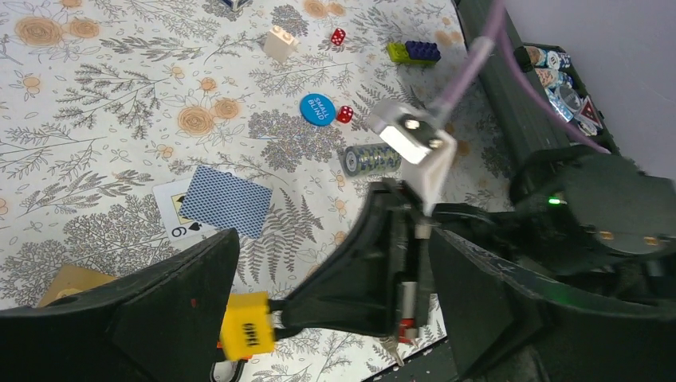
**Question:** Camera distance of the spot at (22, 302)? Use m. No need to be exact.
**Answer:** 0.28

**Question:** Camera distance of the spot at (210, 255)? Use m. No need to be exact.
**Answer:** 0.12

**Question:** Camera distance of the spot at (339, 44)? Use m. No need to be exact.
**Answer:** 0.53

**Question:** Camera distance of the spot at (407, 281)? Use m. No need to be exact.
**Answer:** 0.22

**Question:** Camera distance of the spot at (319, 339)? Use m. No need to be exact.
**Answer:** 0.36

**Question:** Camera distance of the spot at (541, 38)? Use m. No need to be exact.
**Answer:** 0.76

